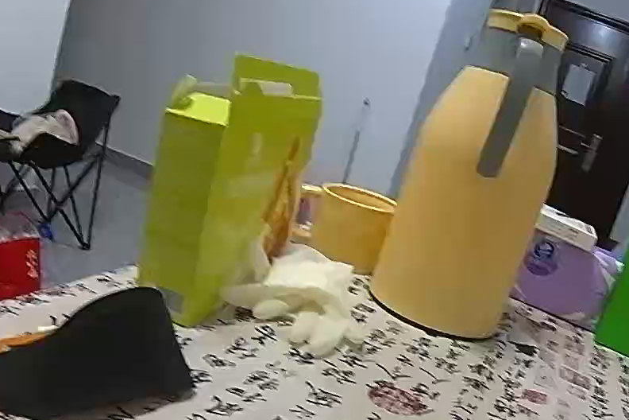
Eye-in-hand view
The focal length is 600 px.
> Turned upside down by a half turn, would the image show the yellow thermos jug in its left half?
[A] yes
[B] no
[A]
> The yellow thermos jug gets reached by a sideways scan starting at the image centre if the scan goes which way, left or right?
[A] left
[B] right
[B]
